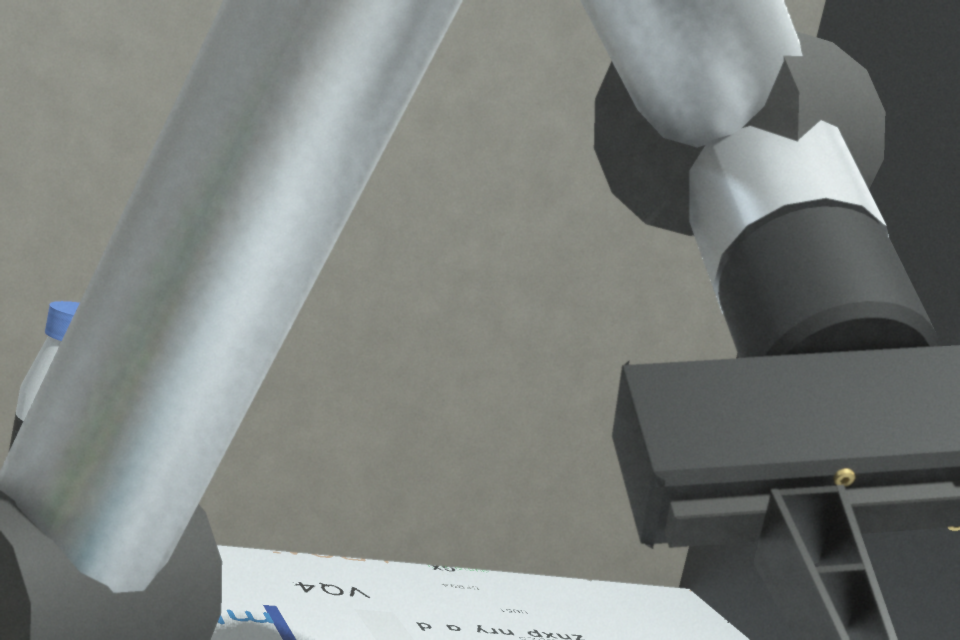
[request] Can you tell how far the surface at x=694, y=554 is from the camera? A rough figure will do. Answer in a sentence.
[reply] That's 100 cm.
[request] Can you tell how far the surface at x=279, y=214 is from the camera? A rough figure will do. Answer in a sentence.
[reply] That's 42 cm.
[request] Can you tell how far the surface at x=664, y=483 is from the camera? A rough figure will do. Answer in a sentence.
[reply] That's 41 cm.
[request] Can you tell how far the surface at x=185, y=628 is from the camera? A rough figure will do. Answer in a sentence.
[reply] That's 49 cm.
